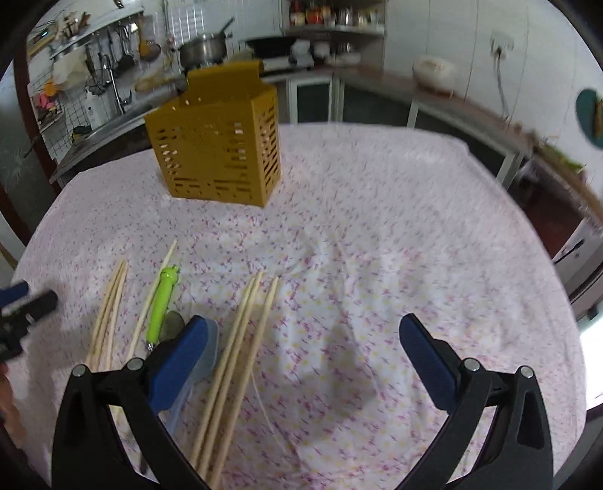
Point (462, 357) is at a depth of 15 centimeters.
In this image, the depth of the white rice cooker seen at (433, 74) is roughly 78 centimeters.
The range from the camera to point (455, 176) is 33 centimeters.
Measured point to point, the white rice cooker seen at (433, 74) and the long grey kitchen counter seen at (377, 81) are 31 centimeters apart.
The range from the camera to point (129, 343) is 16 centimeters.
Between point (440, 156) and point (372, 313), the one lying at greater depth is point (440, 156).
